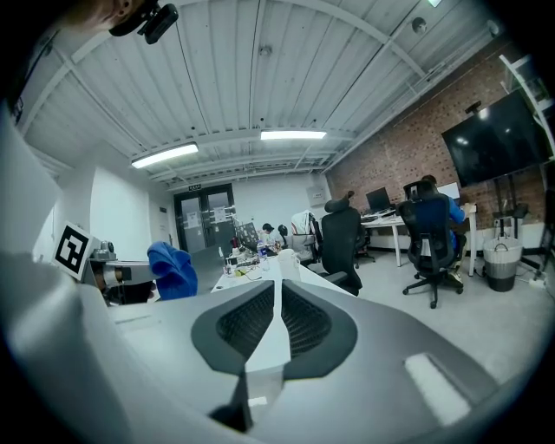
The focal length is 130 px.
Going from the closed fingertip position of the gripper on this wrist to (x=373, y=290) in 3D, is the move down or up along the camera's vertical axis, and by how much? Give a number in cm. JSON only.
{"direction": "down", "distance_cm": 91.8}

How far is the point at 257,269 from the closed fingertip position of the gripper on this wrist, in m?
0.968

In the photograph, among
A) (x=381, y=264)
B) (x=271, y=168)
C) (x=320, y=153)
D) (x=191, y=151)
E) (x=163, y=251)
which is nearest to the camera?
(x=163, y=251)

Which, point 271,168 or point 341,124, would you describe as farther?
point 271,168

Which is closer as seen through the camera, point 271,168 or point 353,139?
point 353,139

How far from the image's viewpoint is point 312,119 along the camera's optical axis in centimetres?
210.6

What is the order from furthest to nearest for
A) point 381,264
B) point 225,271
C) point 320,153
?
point 320,153, point 381,264, point 225,271

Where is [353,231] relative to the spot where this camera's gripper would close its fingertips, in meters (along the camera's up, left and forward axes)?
(-0.056, -0.551, 0.768)

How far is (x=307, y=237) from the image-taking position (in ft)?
6.881

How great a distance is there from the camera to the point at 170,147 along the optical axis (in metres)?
1.485

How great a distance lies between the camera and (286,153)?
2945mm

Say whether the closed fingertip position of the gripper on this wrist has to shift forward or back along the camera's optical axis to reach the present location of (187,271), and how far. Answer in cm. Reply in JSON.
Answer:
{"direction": "forward", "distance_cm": 12.3}

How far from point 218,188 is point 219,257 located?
3280 mm

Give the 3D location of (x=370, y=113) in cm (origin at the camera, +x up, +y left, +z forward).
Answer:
(210.3, -187.9, 192.7)

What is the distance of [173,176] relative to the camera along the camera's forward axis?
2477mm

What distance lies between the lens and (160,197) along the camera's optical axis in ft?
9.106

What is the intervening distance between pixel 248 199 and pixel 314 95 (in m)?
2.911

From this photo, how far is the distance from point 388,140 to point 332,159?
1761 mm

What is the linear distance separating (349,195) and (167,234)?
13.364 ft

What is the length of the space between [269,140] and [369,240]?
2.986 m

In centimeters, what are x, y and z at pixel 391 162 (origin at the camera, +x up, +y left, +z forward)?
(104.2, -217.8, 196.4)

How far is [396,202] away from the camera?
202.1cm

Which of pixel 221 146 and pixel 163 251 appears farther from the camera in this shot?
pixel 221 146

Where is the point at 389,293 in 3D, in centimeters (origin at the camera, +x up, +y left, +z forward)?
(-93.4, -136.2, 118.6)

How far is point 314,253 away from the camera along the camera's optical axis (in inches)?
73.41

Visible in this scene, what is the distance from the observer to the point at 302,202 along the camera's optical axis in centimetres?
391.9

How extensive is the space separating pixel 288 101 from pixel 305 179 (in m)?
2.582
